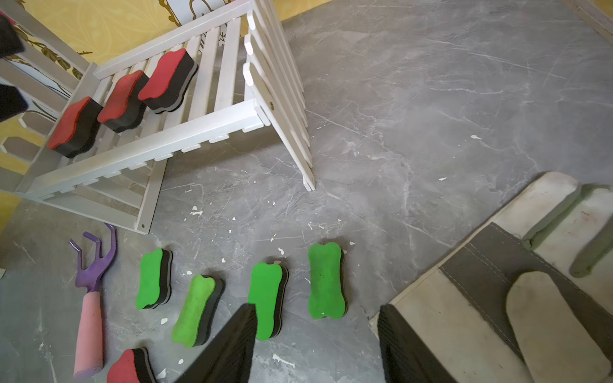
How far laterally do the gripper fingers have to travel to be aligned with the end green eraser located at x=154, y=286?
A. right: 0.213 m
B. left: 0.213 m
B
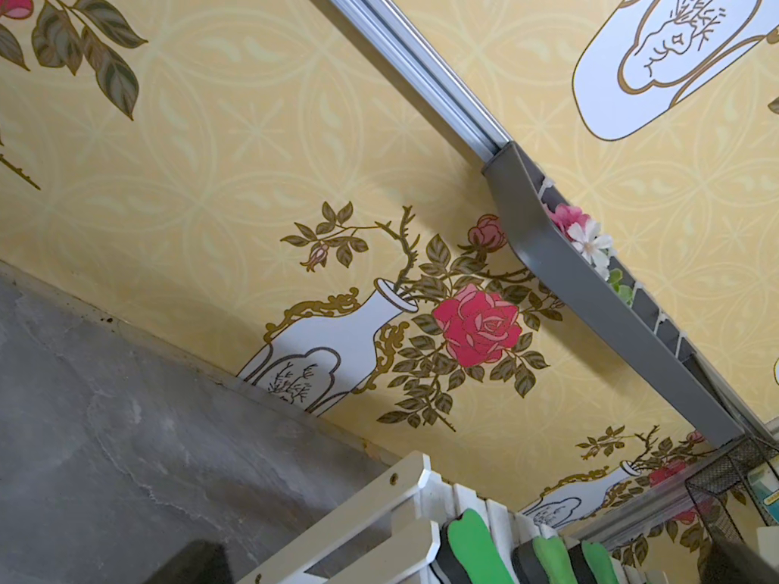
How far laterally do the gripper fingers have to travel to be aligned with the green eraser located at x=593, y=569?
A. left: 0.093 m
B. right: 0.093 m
B
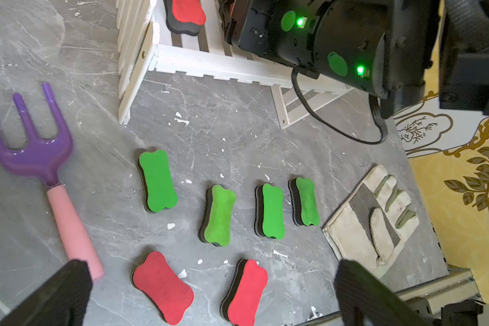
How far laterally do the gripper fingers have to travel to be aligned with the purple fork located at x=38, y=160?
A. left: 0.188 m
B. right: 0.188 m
A
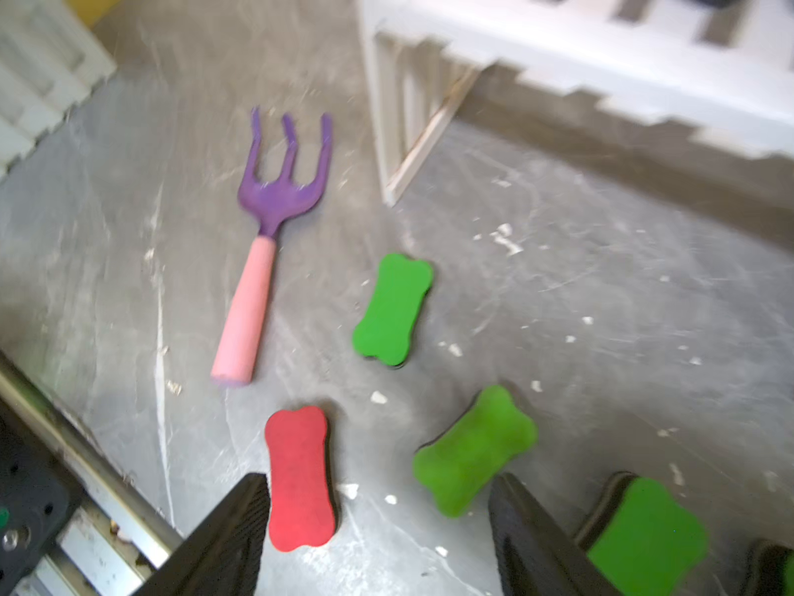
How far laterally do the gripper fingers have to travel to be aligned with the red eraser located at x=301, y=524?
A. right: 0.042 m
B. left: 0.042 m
B
